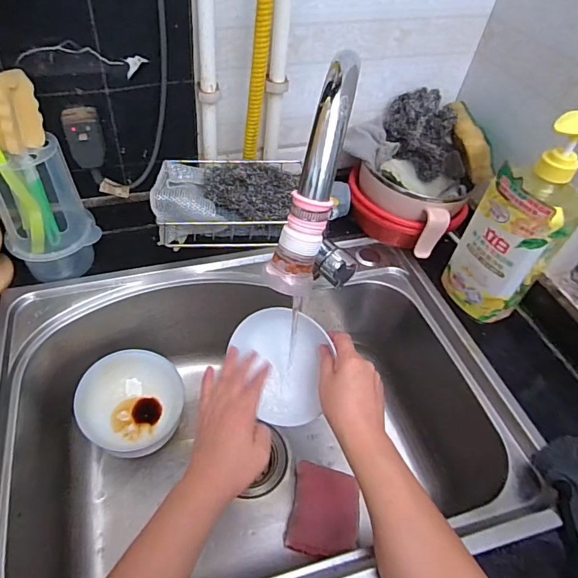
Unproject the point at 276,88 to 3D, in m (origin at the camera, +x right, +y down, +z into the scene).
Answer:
(-0.020, -0.262, 0.550)

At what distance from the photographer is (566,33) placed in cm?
51.8

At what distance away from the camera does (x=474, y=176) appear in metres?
0.624

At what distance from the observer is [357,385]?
1.552 ft

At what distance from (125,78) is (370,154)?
0.340 metres

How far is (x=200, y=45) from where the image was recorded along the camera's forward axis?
1.588 ft

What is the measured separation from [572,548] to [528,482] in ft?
0.208

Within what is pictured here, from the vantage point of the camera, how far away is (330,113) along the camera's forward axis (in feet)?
0.955

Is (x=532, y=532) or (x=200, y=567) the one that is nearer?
(x=532, y=532)

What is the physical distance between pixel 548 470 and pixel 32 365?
575mm

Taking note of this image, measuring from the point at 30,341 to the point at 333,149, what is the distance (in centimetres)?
44.0

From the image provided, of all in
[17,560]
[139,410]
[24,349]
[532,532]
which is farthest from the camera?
[139,410]

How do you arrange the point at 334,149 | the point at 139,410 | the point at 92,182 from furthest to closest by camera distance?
the point at 139,410 > the point at 92,182 > the point at 334,149

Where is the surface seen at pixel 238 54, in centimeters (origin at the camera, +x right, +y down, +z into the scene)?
(-6.6, -29.4, 52.2)

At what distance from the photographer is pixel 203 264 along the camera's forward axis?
63.3 cm

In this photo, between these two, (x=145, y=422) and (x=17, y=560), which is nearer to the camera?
(x=17, y=560)

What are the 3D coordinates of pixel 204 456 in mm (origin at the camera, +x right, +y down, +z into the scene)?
(-86, 162, 428)

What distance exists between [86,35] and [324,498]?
64.7 centimetres

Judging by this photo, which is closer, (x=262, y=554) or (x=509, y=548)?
(x=509, y=548)

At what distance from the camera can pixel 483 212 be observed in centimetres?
53.8

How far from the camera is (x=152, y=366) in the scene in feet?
2.065

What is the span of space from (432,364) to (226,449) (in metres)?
0.319

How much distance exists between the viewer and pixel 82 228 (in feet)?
1.858
